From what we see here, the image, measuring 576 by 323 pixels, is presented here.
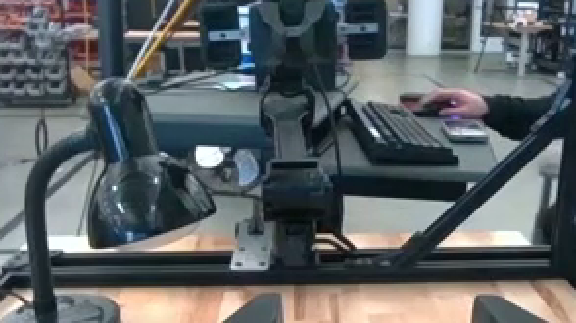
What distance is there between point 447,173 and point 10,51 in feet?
14.97

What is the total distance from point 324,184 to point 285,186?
0.05 m

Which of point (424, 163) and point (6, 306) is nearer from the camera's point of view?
point (6, 306)

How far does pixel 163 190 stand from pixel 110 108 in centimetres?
9.1

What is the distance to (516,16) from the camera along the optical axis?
16.178 feet

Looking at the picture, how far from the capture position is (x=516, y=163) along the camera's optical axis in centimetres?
77.6

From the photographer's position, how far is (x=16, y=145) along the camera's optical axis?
411.5cm

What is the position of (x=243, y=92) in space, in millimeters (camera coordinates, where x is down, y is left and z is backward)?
(-138, 88, -1325)

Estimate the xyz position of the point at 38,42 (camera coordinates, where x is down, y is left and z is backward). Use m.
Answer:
(-0.882, 1.857, -4.924)

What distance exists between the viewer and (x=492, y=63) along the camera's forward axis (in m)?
5.04

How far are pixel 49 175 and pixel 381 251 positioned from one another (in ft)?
1.40

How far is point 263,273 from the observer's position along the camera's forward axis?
2.653 feet

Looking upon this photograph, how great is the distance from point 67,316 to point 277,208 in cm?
27.2

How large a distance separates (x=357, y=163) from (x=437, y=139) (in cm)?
17.9

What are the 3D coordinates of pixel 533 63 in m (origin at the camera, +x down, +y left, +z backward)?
(-0.760, -1.925, -4.917)

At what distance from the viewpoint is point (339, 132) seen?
1.30 meters

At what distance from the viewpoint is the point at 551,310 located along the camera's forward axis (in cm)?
73.3

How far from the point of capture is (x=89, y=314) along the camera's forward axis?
2.244ft

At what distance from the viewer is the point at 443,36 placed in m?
5.06
